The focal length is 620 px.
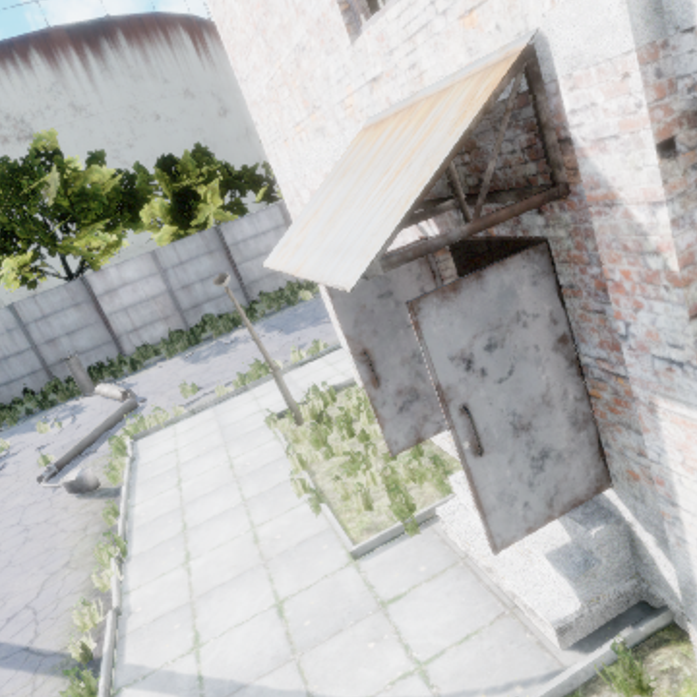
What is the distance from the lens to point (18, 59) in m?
78.0

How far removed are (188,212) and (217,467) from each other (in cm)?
2285

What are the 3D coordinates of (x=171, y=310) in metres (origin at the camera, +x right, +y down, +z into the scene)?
(-7.61, -1.62, 27.48)

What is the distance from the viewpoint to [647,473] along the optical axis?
4.49 m

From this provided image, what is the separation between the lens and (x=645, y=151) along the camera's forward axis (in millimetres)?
3009

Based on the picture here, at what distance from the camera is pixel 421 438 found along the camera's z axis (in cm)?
707

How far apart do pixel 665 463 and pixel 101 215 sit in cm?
2826

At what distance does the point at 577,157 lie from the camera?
3.50m

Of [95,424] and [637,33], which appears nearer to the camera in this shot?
[637,33]

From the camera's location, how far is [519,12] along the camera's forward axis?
376 cm

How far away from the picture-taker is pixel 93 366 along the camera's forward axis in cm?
2516

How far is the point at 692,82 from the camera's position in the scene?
284cm

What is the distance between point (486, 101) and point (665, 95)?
3.40 ft

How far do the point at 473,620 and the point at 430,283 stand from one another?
3.47m

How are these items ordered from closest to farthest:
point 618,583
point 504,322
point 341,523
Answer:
point 504,322 → point 618,583 → point 341,523

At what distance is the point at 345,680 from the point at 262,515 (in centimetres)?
390

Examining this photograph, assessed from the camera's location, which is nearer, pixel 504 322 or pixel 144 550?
pixel 504 322

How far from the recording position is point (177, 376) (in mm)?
20317

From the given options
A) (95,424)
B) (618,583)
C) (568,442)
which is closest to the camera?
(568,442)

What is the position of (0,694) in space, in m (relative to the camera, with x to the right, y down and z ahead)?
(-4.19, 4.20, 7.71)

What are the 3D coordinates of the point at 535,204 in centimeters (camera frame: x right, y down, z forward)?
(121, -93, 394)

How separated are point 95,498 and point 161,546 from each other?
12.2 feet

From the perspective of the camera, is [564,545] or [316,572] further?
[316,572]
